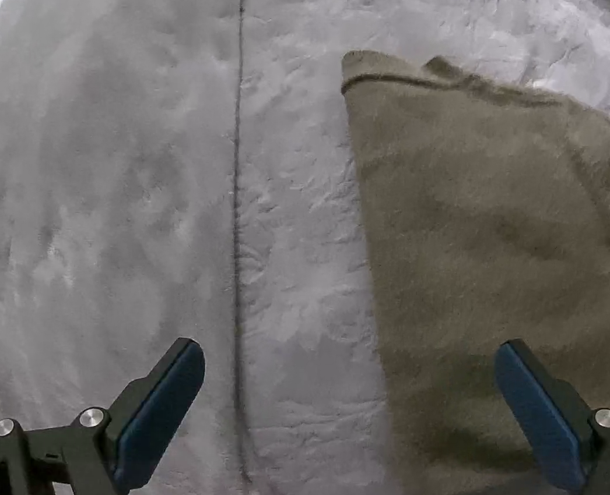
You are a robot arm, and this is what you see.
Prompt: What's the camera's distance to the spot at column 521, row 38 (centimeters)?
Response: Approximately 24.5 cm.

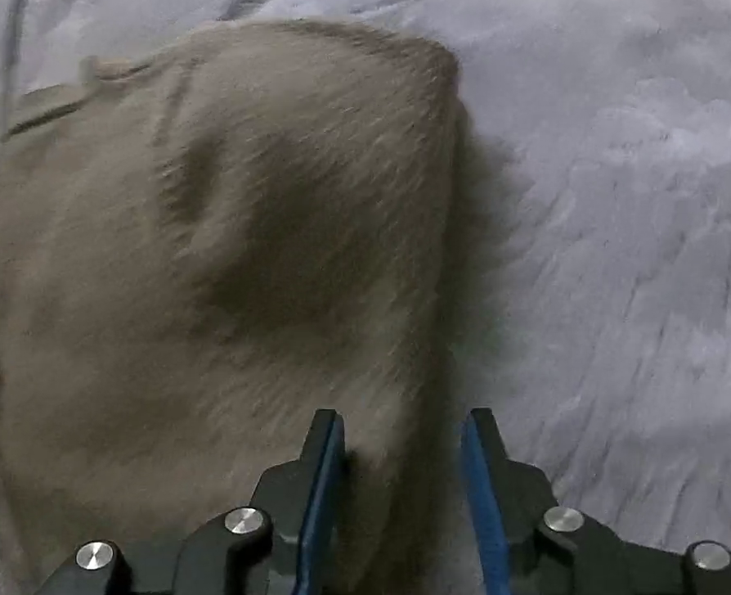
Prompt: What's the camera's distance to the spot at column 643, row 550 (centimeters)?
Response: Approximately 6.8 cm.

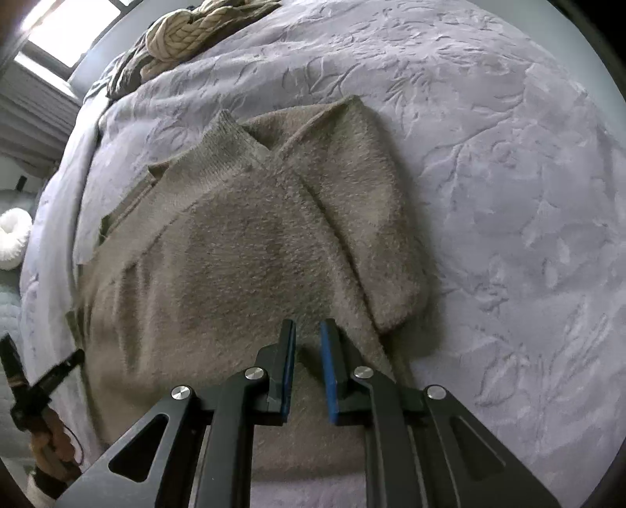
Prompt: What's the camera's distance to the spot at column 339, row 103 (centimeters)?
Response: Approximately 13.2 cm.

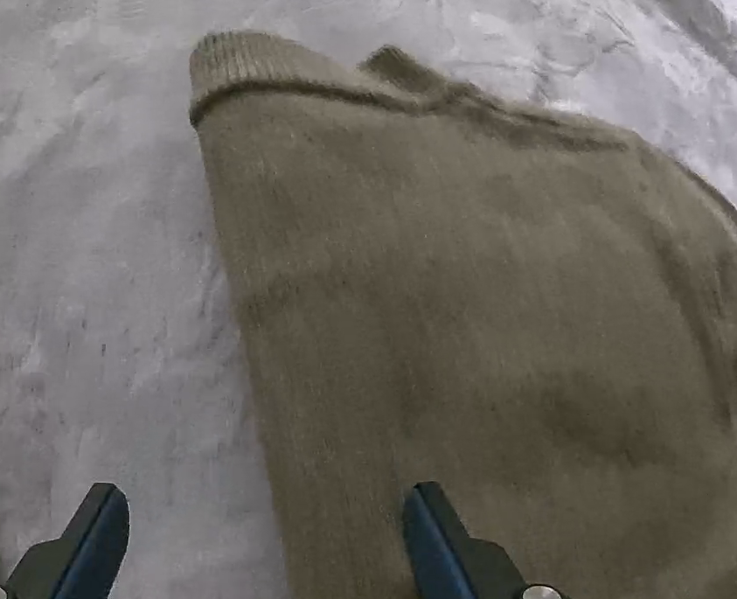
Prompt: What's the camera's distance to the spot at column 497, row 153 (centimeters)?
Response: Approximately 19.9 cm.

